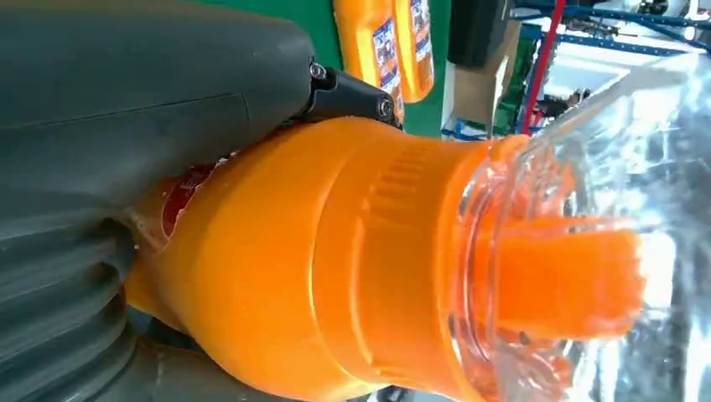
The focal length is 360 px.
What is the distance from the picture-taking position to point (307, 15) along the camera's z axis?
390 millimetres

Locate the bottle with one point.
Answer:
(335, 267)

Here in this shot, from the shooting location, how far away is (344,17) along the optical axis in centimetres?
42.1

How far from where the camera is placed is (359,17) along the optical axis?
42.4 cm
